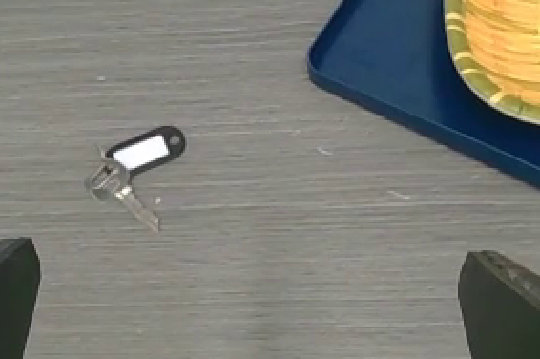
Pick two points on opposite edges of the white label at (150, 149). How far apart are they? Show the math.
Real span ≈ 2.8 cm
Endpoints: (121, 162), (167, 143)
Span in the image = √((167 − 121)² + (162 − 143)²) = 50 px
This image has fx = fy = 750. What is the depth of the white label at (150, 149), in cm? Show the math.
Depth = focal length × real span / span in the image = 750 × 2.8 / 50 = 42.0 cm
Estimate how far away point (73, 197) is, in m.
0.418
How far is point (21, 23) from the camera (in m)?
0.475
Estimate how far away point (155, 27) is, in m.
0.464
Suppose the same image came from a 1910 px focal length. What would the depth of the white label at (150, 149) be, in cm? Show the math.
Depth = focal length × real span / span in the image = 1910 × 2.8 / 50 = 107.0 cm
